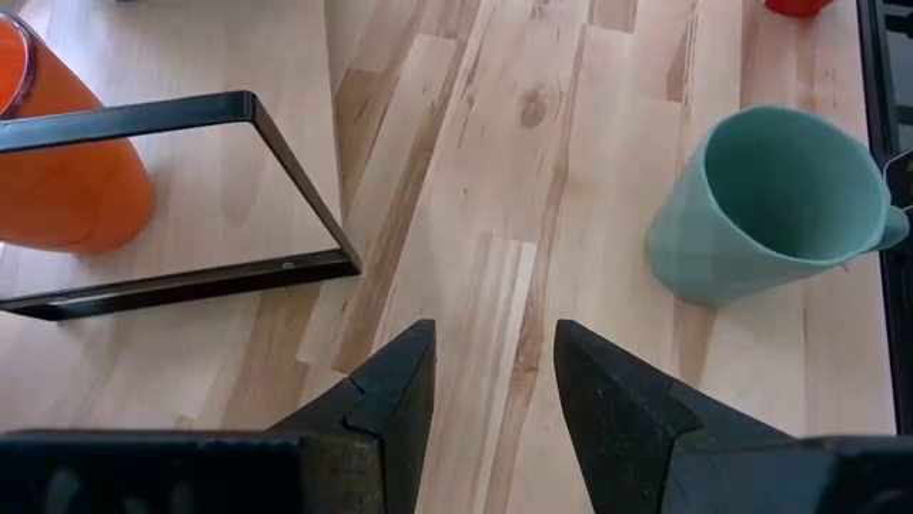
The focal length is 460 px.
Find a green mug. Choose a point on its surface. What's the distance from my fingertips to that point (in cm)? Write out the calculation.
Where the fingertips would meet: pixel (502, 341), depth ≈ 11.0 cm
Green mug: pixel (778, 209), depth ≈ 27.7 cm
Forward = object depth − fingertip depth = 27.7 − 11.0 = 16.7 cm
Right of the fingertips ≈ 18.3 cm
Down from the fingertips ≈ -5.0 cm
Total distance = √(forward² + right² + down²) = √(16.7² + 18.3² + (-5.0)²) = 25.3 cm
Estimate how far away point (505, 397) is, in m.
0.279
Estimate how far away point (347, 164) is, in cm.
33.8
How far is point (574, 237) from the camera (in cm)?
31.8
